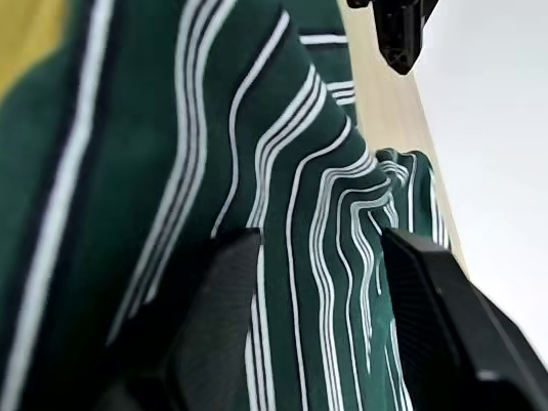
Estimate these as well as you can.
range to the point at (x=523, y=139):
53.4 cm
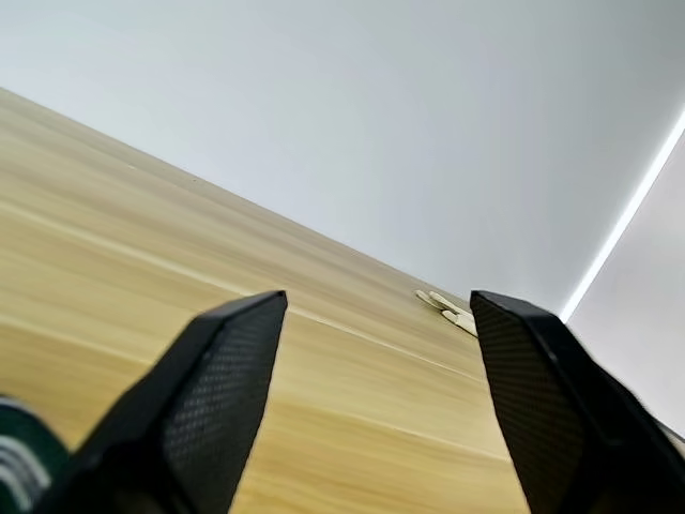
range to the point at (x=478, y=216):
72.9 cm
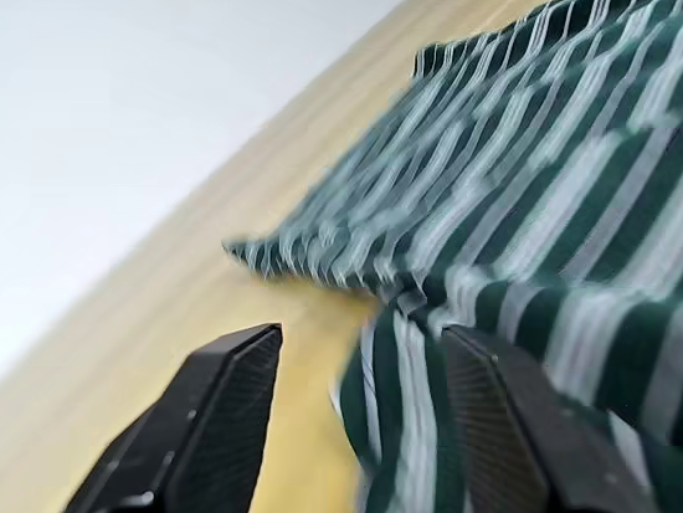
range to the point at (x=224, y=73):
60.7 cm
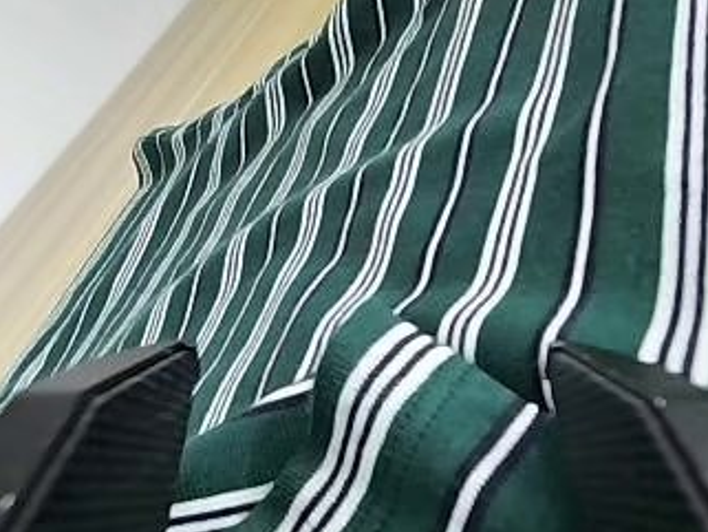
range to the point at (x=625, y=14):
16.8 cm
